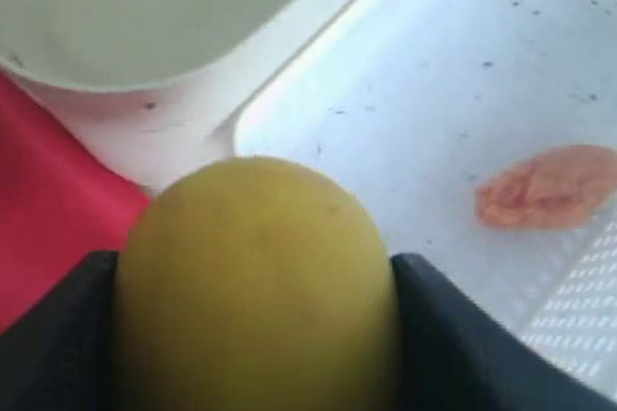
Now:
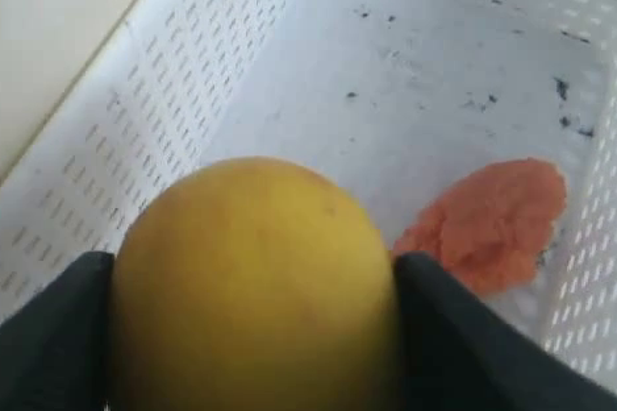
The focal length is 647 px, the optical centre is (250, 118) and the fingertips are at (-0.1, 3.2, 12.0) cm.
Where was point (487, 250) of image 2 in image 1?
[557, 200]
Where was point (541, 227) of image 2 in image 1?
[599, 196]
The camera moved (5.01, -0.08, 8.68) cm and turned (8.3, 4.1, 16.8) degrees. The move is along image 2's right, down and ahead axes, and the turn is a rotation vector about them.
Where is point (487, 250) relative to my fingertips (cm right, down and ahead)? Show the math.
Same point in image 1: (557, 200)
Lens distortion: small
Corrected for the turn = (557, 200) rotated by (-8.3, -4.1, -16.8) degrees = (531, 206)
Disparity in x = 531 - 487 = 44 px
Pixels from centre = 531 - 250 = 281 px
Depth = (focal length * move right - pixels from centre * move ahead) / disparity = (647 * 5.01 - 281 * 8.68) / 44 = (3241.47 - 2439.08) / 44 = 802.39 / 44 = 18.2 cm
Right of the camera = (x - centre x) * depth / focal length = (487 - 250) * 18.2 / 647 = 6.7 cm
Down from the camera = (y - centre y) * depth / focal length = (250 - 118) * 18.2 / 647 = 3.7 cm
Offset = (right, down, depth) - fingertips = (6.7, 3.7, 18.2) - (-0.1, 3.2, 12.0) = (6.8, 0.5, 6.2) cm
Would the fingertips close on that exact spot? no
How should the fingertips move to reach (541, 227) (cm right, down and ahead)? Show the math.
Same point in image 1: (599, 196)
Lens distortion: small, but there's too little parallax to triangulate reliably
Estimated depth ~ 19.1 cm
Right of the camera = (x - centre x) * depth / focal length = (541 - 250) * 19.1 / 647 = 8.6 cm
Down from the camera = (y - centre y) * depth / focal length = (227 - 118) * 19.1 / 647 = 3.2 cm
Offset = (right, down, depth) - fingertips = (8.6, 3.2, 19.1) - (-0.1, 3.2, 12.0) = (8.7, 0.0, 7.1) cm
Would the fingertips close on that exact spot? no
